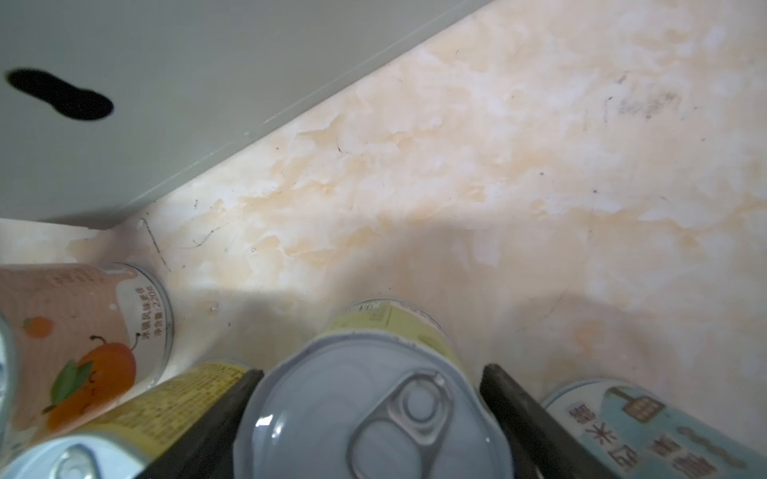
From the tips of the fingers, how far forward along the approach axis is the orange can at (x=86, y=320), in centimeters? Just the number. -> 2.1
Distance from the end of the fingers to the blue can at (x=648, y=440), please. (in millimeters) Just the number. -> 94
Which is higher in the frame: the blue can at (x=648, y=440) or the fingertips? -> the fingertips
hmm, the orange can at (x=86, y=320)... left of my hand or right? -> left
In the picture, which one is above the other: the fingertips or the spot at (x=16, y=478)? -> the fingertips
